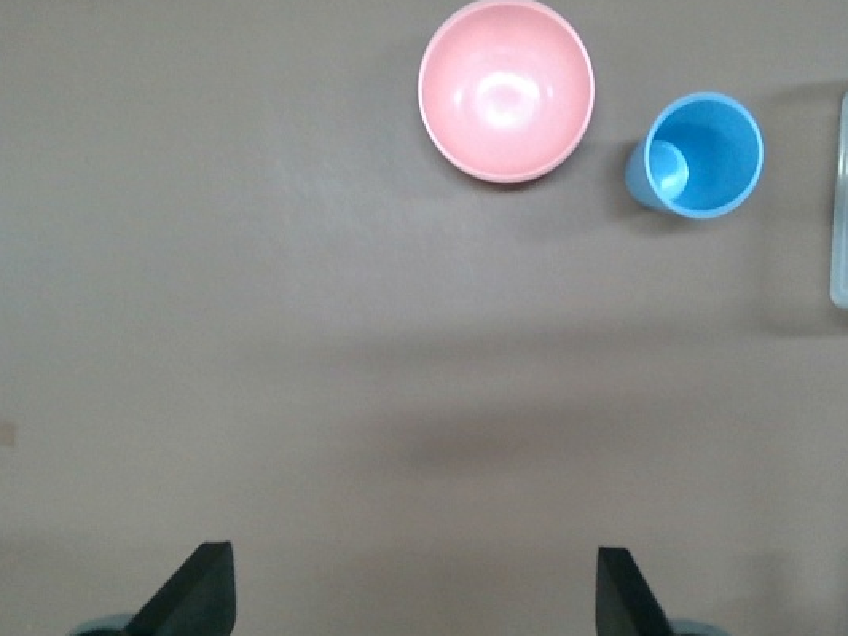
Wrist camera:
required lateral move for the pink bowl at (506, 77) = right
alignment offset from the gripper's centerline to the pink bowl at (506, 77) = 5.1 cm to the right; 23.2 cm up
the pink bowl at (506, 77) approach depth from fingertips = 37.6 cm
